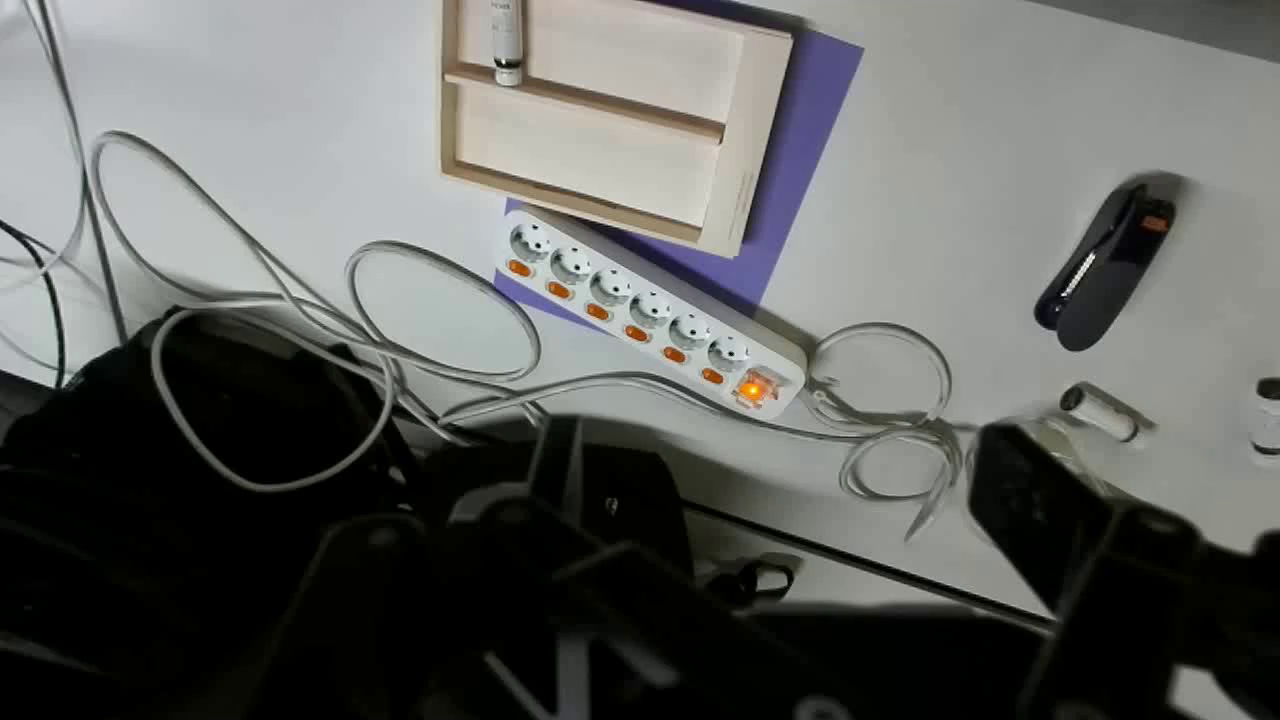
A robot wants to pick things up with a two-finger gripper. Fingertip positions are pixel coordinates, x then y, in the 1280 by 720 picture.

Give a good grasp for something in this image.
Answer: [[1055, 247], [1153, 280]]

